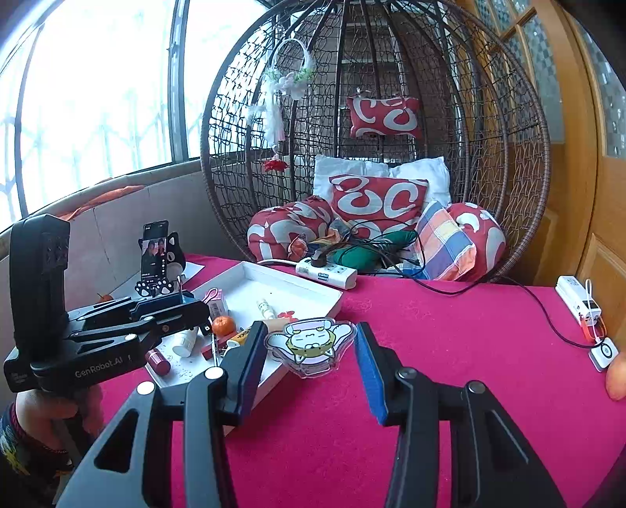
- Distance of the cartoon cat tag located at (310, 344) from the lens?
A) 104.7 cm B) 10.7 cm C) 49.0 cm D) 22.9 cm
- B)
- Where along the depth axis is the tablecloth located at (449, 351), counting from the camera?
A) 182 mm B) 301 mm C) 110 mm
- B)
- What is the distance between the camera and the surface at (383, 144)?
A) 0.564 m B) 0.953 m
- B)
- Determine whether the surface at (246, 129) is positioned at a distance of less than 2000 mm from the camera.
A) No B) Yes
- B)
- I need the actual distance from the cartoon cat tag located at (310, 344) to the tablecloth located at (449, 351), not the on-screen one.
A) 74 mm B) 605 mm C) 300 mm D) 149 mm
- C)
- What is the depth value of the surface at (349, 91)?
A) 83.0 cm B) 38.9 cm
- A)
